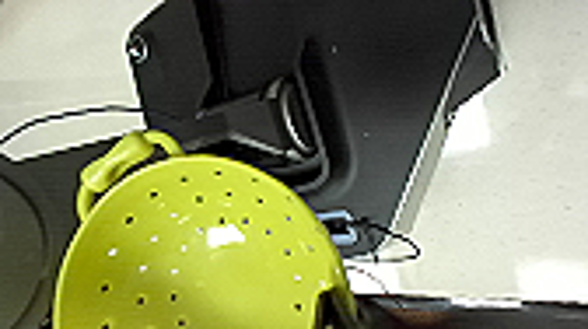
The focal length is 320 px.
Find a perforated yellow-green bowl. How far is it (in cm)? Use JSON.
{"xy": [204, 250], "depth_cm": 15.9}
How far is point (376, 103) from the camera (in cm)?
43.0
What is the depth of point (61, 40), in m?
1.287
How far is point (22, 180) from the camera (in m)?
0.191
